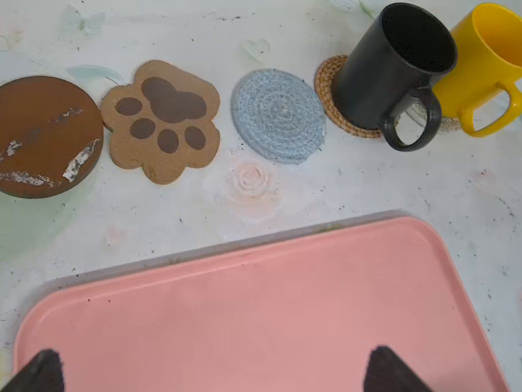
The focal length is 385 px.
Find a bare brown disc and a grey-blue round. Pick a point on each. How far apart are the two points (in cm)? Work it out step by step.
Bare brown disc: pixel (35, 135), depth ≈ 33.1 cm
Grey-blue round: pixel (278, 117), depth ≈ 40.6 cm
Offset in the image plane ≈ 22.2 cm
Depth offset = 40.6 - 33.1 = 7.5 cm
Distance = √(offset in the image plane² + depth offset²) = √(22.2² + 7.5²) = 23.4 cm
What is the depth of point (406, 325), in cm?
34.2
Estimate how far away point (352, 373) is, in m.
0.314
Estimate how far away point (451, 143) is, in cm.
45.4
